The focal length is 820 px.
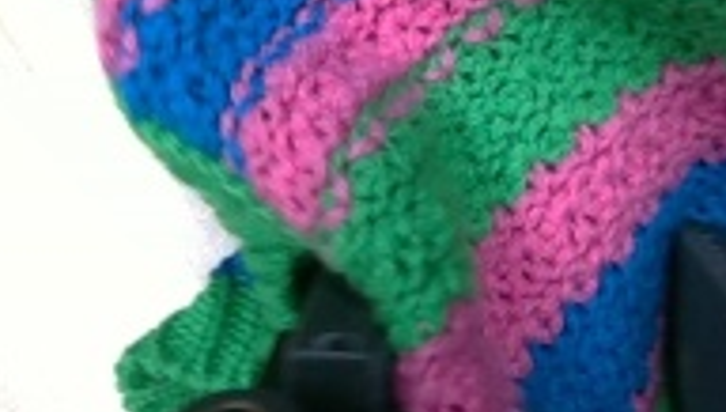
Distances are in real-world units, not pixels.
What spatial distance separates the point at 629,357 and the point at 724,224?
1.9cm

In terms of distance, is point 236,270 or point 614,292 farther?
point 236,270

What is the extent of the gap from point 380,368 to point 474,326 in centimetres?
1.1

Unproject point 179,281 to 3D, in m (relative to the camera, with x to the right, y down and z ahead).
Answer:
(-0.027, 0.011, 0.127)

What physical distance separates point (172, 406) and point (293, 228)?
1.31 inches

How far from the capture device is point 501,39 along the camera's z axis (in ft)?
0.26

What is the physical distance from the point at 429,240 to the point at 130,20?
0.114 ft

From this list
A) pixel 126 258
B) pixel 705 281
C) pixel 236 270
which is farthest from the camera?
pixel 126 258

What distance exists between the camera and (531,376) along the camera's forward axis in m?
0.08

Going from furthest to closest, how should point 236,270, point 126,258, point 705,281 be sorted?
point 126,258 > point 236,270 > point 705,281

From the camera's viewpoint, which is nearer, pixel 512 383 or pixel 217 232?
pixel 512 383

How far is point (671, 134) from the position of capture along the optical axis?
84 millimetres

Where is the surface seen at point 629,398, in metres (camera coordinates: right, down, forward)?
(0.029, 0.021, 0.085)

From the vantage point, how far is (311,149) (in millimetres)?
79

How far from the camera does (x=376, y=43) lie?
0.08 metres

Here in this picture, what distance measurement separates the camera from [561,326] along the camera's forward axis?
0.08 meters

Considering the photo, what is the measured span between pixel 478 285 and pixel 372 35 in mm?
26

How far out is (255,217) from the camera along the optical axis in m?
0.09

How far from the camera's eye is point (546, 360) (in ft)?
0.27

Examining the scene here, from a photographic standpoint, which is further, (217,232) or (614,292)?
(217,232)

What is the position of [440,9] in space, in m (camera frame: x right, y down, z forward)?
(0.008, -0.019, 0.079)

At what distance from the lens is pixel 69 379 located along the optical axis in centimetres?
12.9
